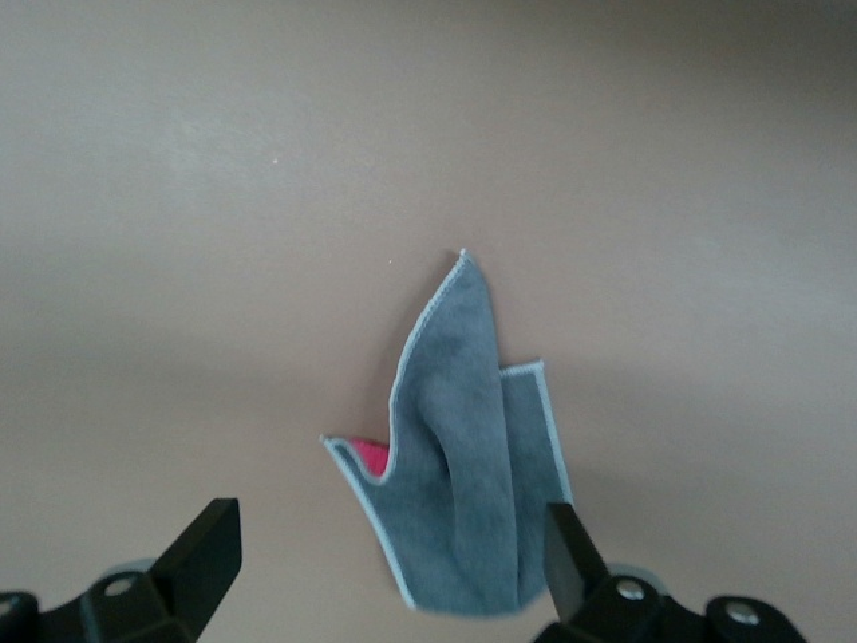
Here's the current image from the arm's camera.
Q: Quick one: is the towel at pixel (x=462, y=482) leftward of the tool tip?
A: no
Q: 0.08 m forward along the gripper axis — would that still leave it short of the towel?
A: yes
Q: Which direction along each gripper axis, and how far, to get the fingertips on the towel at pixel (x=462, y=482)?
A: 0.033 m to the right / 0.066 m down / 0.173 m forward
